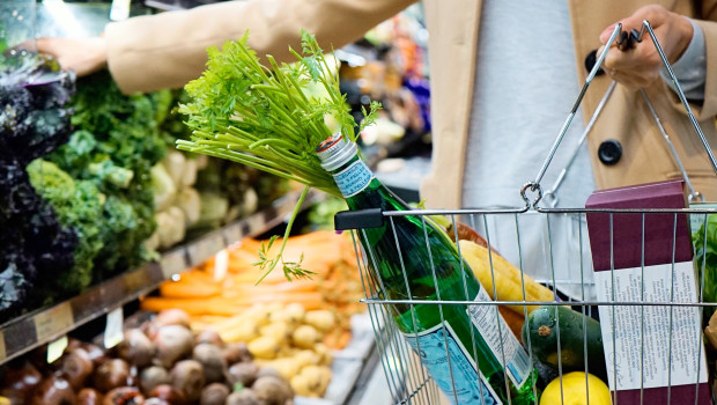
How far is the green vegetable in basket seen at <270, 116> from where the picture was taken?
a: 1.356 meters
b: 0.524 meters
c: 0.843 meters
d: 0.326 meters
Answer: c
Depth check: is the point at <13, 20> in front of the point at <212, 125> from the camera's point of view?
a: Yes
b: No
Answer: b
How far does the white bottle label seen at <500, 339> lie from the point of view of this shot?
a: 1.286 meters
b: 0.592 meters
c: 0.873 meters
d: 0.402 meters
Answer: c
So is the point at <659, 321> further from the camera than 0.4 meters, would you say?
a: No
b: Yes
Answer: b
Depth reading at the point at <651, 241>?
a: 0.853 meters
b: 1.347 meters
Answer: a
